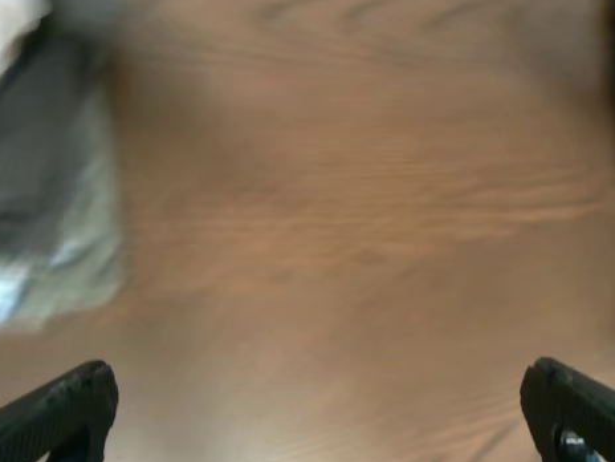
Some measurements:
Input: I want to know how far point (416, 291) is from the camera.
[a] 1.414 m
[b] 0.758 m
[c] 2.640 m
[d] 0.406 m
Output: [d] 0.406 m
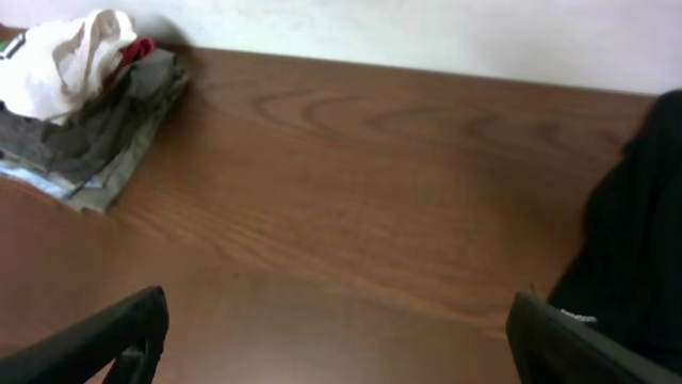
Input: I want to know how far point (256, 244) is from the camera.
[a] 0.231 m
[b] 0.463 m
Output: [b] 0.463 m
